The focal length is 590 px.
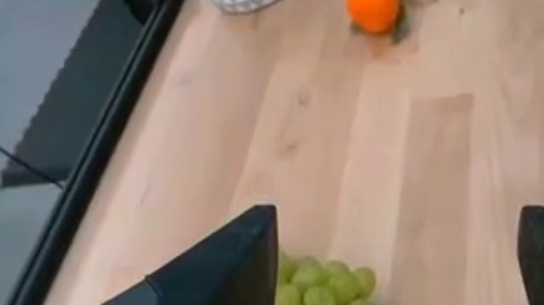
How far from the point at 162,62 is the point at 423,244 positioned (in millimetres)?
384

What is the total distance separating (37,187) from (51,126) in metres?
0.277

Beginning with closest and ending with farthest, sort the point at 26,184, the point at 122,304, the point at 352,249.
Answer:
the point at 122,304, the point at 352,249, the point at 26,184

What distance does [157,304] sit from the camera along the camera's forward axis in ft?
0.235

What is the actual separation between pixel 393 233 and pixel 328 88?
161 millimetres

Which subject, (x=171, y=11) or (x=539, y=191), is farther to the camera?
(x=171, y=11)

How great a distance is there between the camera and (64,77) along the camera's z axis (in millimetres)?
2609

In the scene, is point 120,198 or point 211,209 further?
point 120,198

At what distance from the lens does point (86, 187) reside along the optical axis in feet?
1.868

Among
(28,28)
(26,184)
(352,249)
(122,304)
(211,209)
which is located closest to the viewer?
(122,304)

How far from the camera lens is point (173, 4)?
698 millimetres

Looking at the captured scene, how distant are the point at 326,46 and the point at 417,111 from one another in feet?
0.436

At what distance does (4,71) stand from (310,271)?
115.47 inches

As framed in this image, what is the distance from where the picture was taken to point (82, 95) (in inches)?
95.99

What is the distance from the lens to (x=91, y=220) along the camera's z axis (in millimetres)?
550

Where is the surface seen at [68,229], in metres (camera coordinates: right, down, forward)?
(-0.177, 0.068, 0.547)

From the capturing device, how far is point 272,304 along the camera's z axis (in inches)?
4.02

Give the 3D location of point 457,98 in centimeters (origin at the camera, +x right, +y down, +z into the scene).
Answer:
(14.0, -4.0, 43.0)

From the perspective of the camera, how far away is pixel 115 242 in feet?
1.702

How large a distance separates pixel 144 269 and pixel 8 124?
2.378 meters

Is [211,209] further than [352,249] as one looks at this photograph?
Yes

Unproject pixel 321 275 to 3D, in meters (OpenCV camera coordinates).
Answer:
(0.030, 0.071, 0.345)

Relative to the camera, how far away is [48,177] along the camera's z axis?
7.333 feet
